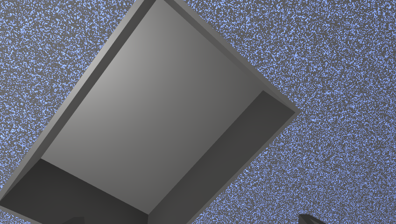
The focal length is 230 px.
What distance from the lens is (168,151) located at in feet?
0.844

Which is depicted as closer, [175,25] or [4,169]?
[175,25]

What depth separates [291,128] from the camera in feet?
0.887

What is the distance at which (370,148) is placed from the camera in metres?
0.296

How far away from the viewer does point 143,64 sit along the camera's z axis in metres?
0.221

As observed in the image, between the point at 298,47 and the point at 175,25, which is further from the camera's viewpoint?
the point at 298,47

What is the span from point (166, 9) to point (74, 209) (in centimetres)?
20.5

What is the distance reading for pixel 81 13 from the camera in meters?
0.202

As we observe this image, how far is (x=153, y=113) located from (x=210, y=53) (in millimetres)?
83

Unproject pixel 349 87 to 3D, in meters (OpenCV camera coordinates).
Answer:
(0.171, -0.028, 0.261)

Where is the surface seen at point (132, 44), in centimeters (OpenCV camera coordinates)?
(-6.1, -6.2, 21.3)

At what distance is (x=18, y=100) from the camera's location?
0.726ft

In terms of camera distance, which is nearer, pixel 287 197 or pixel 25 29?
pixel 25 29

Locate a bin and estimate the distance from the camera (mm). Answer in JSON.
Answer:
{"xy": [150, 126], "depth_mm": 244}

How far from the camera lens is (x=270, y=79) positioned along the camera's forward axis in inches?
9.68

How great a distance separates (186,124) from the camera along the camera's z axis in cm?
24.8

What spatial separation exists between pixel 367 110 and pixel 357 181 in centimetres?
10.5

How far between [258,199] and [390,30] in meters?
0.243
